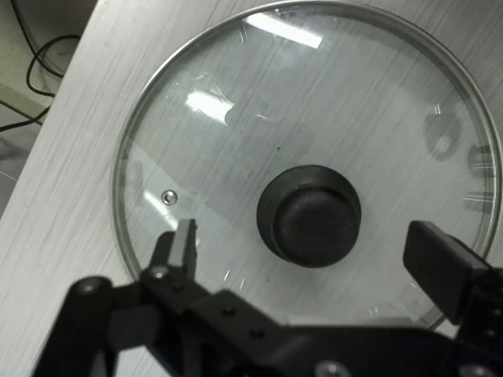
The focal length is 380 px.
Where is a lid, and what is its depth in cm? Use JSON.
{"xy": [308, 136], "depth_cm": 25.3}
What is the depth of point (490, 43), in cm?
23.5
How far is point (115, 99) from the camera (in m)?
0.252
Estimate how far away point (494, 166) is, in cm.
25.1
